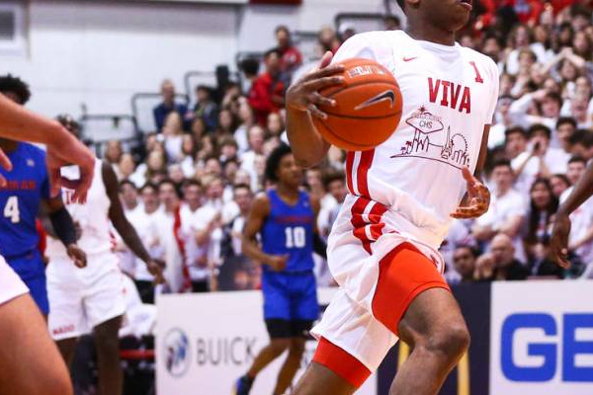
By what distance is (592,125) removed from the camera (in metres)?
14.6

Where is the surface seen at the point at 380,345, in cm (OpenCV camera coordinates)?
(29, 51, 528)

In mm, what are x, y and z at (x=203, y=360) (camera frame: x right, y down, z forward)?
(-929, 1627, 15347)

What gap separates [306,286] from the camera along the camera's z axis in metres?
12.5

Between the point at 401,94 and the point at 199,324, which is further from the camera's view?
the point at 199,324

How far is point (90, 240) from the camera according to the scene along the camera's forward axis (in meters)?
10.8

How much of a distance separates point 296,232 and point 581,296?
235 centimetres

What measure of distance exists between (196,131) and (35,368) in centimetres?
1746

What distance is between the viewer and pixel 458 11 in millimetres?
5526

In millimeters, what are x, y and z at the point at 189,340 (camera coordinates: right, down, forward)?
(-1079, 1437, 15527)

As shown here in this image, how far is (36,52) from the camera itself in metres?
24.9

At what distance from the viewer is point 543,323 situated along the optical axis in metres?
12.7

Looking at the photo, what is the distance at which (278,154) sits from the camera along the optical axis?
12.5m

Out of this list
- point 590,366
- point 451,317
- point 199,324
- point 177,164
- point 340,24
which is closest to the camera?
point 451,317

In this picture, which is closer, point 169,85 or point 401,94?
point 401,94

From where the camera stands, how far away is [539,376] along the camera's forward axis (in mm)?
12804

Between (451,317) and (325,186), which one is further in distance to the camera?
(325,186)

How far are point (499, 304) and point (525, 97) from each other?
3.64 meters

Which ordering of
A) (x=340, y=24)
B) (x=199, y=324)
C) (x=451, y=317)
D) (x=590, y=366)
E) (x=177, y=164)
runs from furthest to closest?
(x=340, y=24), (x=177, y=164), (x=199, y=324), (x=590, y=366), (x=451, y=317)

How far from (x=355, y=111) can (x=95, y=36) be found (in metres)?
20.7

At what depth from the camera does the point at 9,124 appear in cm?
358

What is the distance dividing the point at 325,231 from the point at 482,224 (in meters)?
1.78

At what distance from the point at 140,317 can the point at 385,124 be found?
37.2ft
